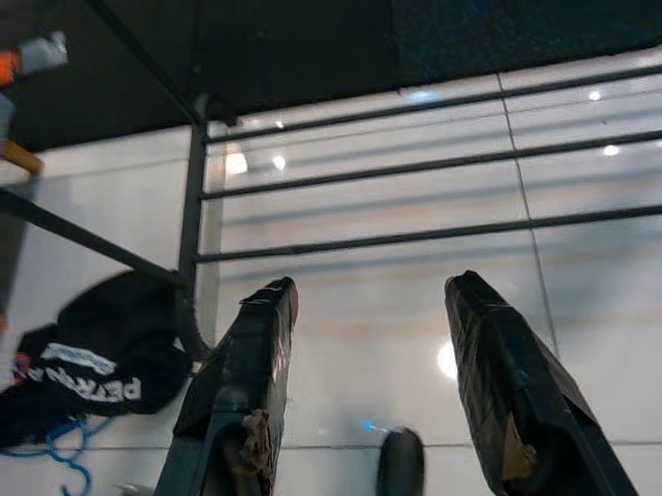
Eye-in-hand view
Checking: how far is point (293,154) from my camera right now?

76.4 cm

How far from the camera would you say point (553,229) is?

62.3 cm

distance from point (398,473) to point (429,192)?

41.4 cm

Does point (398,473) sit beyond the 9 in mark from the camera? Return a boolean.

true

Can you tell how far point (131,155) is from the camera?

83.3 cm

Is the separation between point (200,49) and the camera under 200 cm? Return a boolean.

true

